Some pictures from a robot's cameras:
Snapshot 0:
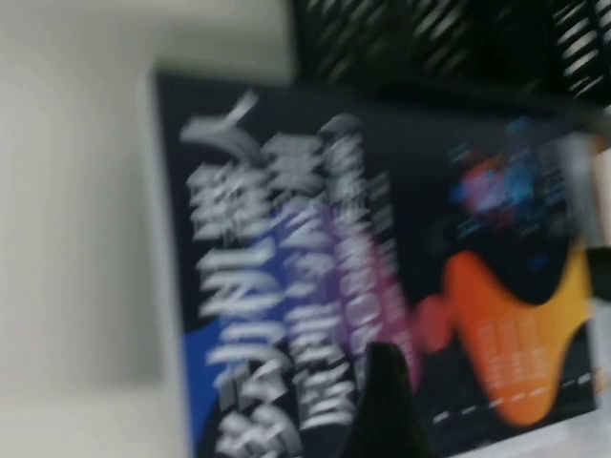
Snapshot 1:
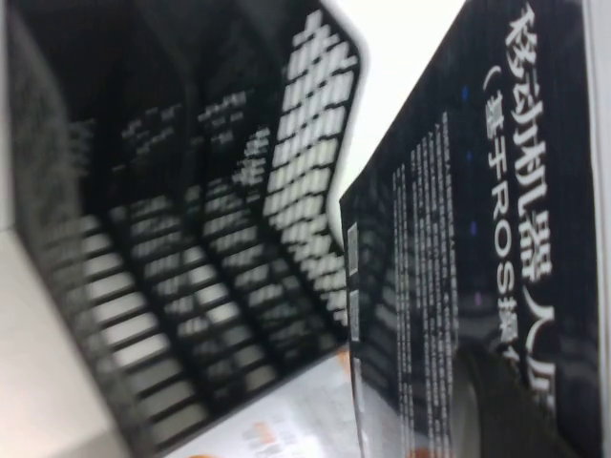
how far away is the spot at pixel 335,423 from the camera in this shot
21 inches
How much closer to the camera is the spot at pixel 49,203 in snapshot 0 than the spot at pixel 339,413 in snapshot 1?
10 inches
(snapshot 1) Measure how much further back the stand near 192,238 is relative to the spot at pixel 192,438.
5 inches
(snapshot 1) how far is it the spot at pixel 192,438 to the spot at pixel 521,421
18 inches
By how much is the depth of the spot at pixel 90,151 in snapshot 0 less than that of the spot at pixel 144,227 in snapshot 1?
12 inches
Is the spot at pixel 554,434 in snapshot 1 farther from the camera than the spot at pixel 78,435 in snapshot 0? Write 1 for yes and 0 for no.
0
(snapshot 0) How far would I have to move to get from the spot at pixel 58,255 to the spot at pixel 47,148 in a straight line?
2 inches
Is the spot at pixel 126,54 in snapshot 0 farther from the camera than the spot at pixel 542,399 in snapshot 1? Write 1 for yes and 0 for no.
1
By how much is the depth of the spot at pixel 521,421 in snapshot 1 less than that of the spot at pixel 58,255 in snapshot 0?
8 inches
